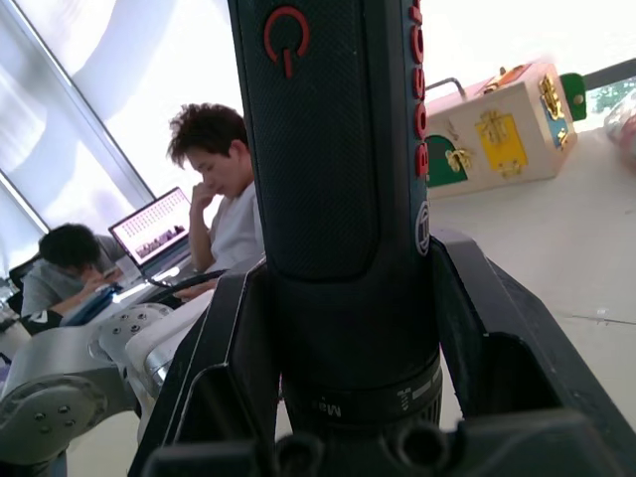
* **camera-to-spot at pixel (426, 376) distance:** 8.3cm
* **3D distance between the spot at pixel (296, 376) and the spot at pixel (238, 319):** 2.5cm
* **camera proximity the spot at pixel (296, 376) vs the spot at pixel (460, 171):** the spot at pixel (296, 376)
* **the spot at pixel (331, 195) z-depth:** 6.8cm
